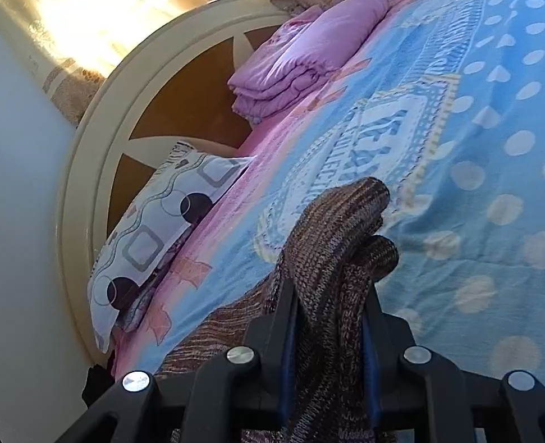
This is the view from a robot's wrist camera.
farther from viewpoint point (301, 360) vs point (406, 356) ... Point (301, 360).
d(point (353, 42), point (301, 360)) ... 987mm.
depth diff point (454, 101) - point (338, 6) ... -676mm.
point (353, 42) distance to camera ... 879mm.
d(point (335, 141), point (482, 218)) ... 335mm.
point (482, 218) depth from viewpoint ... 200mm.
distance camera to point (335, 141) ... 508mm.
